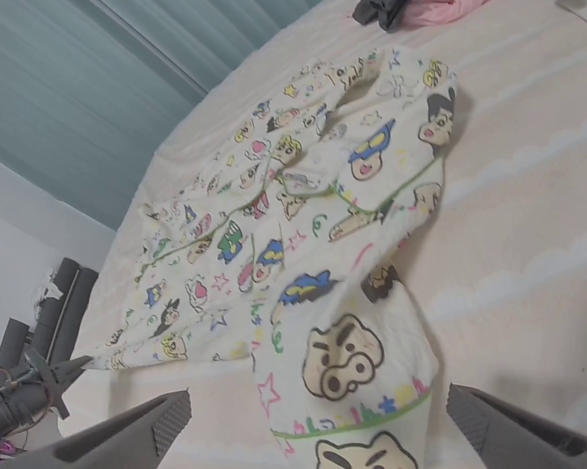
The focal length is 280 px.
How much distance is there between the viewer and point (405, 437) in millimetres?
102

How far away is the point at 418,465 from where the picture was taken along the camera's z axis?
9.8 cm

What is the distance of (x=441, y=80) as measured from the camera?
0.215 meters

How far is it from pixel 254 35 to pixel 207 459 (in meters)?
1.730

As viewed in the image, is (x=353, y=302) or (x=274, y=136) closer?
(x=353, y=302)

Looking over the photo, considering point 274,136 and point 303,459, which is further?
point 274,136

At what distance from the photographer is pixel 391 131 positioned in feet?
0.667

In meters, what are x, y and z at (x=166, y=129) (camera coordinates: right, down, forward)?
(-0.863, -0.711, 1.749)

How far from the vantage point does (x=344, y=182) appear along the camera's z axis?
22.6cm

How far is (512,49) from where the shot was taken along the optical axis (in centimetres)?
20.2

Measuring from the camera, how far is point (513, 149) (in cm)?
16.1

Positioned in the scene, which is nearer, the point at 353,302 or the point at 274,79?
the point at 353,302

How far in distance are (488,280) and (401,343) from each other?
63mm

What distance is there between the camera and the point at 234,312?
0.222 meters

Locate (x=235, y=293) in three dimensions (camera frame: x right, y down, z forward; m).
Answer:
(-0.059, 0.060, 0.274)

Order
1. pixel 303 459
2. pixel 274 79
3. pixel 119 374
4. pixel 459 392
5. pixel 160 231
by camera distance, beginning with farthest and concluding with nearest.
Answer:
pixel 274 79
pixel 160 231
pixel 119 374
pixel 303 459
pixel 459 392

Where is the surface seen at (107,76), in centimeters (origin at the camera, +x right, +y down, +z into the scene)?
(-114.6, -97.9, 140.6)

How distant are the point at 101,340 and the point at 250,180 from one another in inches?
20.97

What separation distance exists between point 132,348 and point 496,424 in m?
0.409

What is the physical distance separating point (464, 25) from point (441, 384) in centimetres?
40.4

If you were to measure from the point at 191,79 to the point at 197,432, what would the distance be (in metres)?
1.774

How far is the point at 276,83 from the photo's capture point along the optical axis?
0.607 m

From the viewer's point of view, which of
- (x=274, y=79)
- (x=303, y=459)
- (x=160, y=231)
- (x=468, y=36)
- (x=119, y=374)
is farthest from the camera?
(x=274, y=79)
